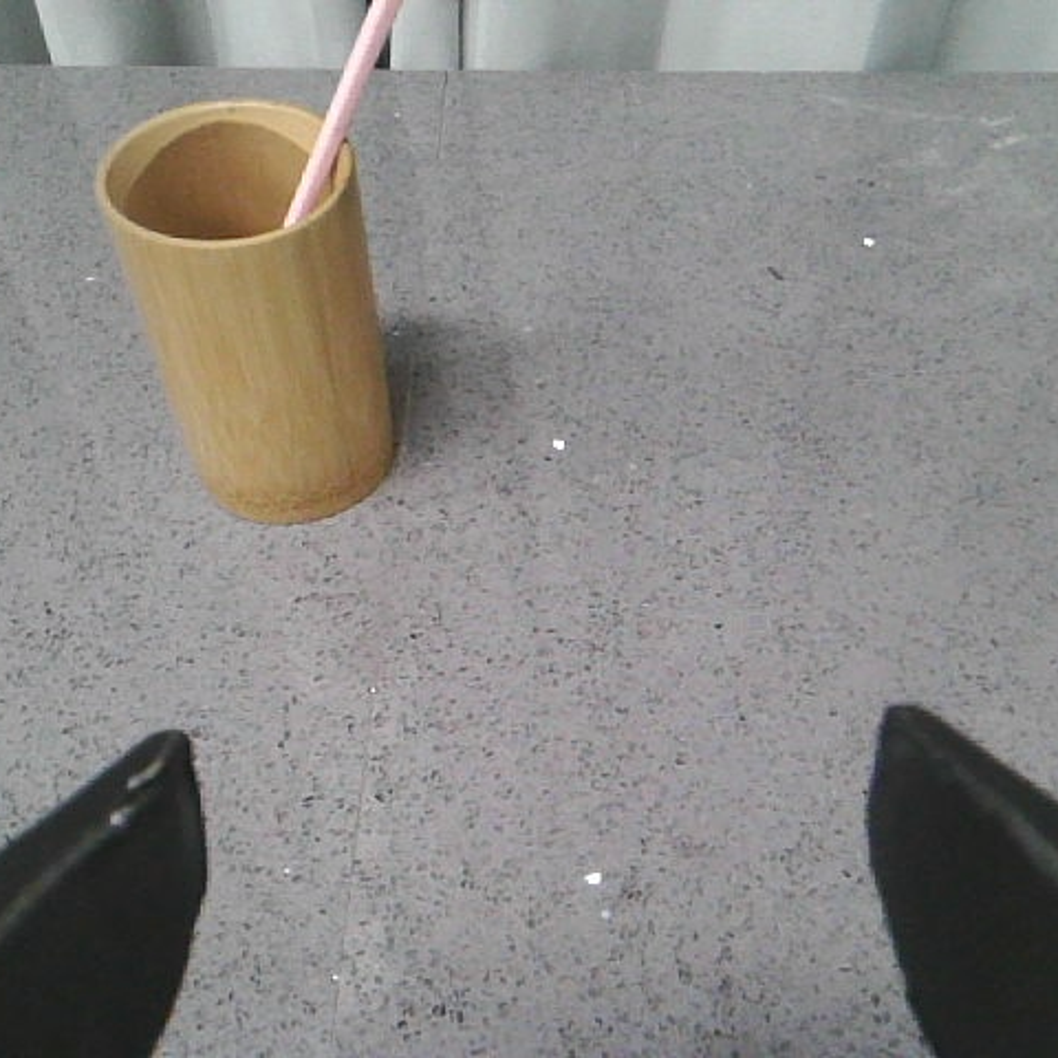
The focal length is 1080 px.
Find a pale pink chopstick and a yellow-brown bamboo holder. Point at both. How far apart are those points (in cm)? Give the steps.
Pale pink chopstick: at (340, 113), depth ≈ 33.6 cm
Yellow-brown bamboo holder: at (254, 309), depth ≈ 32.6 cm
Gap in the image plane ≈ 6.6 cm
Depth gap = 33.6 − 32.6 = 1.0 cm
Total distance = √(gap in the image plane² + depth gap²) = √(6.6² + 1.0²) = 6.7 cm
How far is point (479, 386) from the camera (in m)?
0.458
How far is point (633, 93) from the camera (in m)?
0.615
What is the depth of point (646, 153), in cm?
57.6
